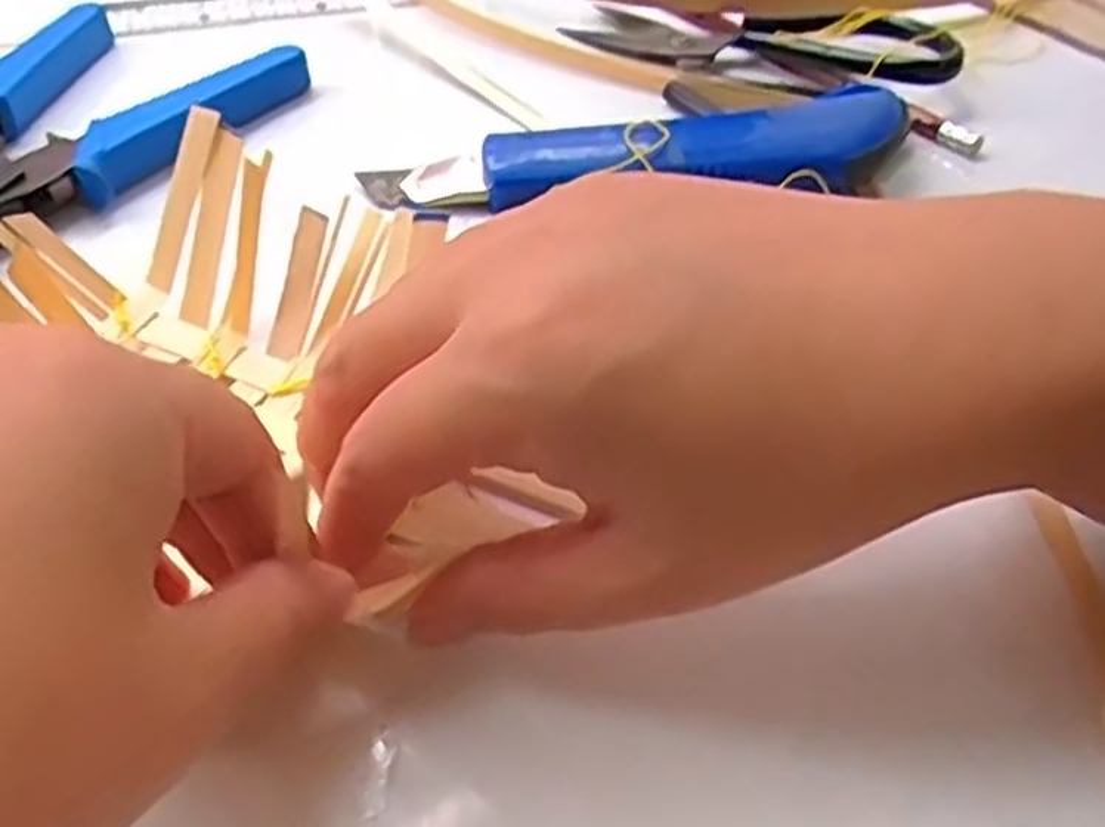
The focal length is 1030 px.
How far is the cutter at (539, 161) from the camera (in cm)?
33.1
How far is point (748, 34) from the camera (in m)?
0.397
